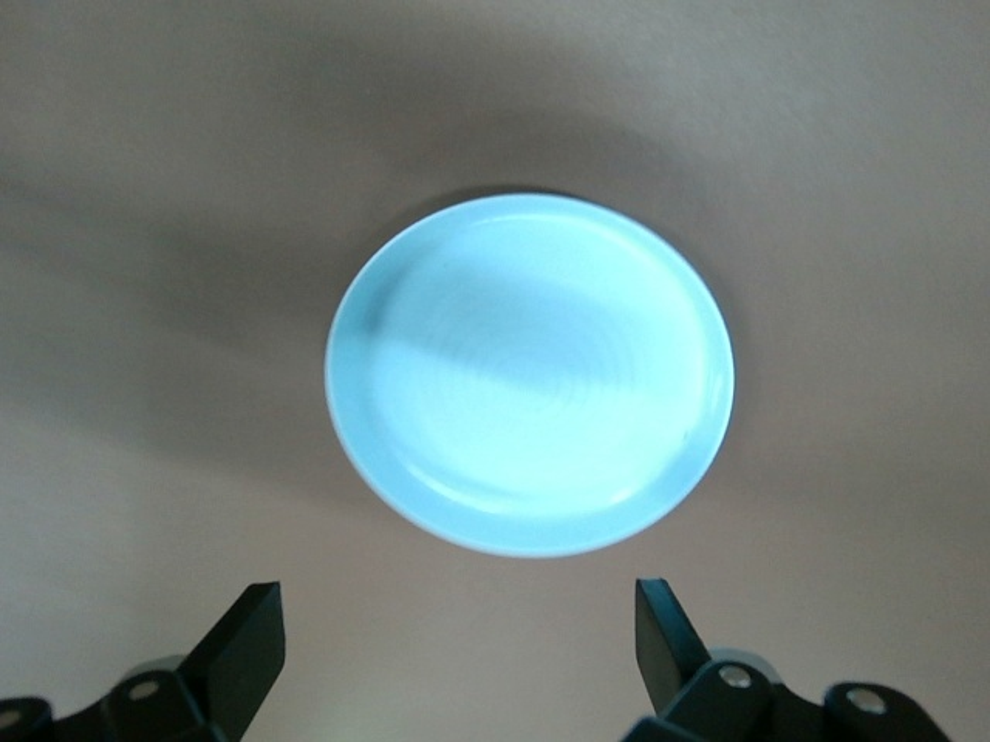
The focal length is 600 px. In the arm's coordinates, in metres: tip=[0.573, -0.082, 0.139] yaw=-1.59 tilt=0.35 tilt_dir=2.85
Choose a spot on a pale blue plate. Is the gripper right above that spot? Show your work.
Pale blue plate: pixel (531, 354)
Where the gripper would land: (500, 371)
Gap right in the image ≈ 0.015 m
Gap up in the image ≈ 0.009 m
Image right, in the arm's axes = (cos(yaw), sin(yaw)) = (cos(-1.59), sin(-1.59)) = (-0.019, -1.000)
Image up, in the arm's axes = (-sin(yaw), cos(yaw)) = (1.000, -0.019)
Move = gap right · image right + gap up · image up = 0.015 · (-0.019, -1.000) + 0.009 · (1.000, -0.019) = (0.009, -0.015) m
Goal = tip + move = (0.573, -0.082) + (0.009, -0.015) = (0.582, -0.097) m
Length of the move = √(0.009² + (-0.015)²) = 0.017 m
Lined up (within 0.02 m)? 0.017 < 0.02, so yes
